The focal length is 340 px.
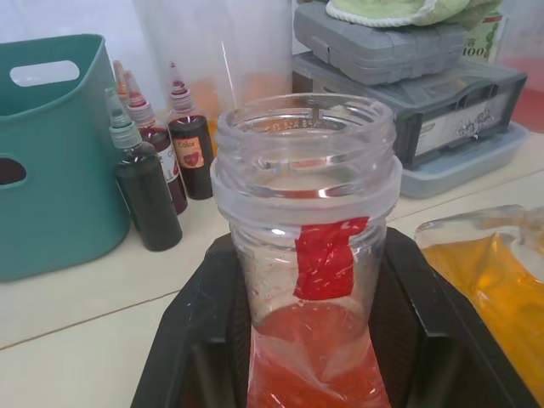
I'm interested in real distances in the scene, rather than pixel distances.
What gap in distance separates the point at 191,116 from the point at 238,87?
0.226ft

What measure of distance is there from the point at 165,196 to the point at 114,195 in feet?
0.14

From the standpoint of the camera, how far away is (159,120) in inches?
12.90

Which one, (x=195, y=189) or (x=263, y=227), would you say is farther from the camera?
(x=195, y=189)

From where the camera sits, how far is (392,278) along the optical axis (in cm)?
6.6

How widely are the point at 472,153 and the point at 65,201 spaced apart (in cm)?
38.7

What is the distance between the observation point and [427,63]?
32.6cm

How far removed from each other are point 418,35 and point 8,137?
348 mm

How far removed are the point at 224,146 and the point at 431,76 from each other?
0.35 metres

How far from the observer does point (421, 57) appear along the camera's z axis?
0.32 metres

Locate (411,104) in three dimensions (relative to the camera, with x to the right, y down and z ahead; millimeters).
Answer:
(131, -92, 312)

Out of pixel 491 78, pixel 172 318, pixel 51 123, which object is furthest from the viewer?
pixel 491 78

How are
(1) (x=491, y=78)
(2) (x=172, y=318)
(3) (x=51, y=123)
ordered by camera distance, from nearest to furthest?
(2) (x=172, y=318), (3) (x=51, y=123), (1) (x=491, y=78)

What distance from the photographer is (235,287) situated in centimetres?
6.5

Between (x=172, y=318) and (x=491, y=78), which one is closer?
(x=172, y=318)

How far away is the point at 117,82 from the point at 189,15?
93 mm

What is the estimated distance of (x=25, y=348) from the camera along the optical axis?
24.9 cm

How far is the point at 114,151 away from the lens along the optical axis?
0.28m

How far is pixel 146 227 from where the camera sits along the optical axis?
0.30m

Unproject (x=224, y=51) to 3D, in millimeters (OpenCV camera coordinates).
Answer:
(-48, -154, 339)

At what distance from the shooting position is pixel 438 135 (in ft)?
1.09

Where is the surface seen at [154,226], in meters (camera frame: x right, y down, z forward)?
(-0.106, 0.022, 0.300)
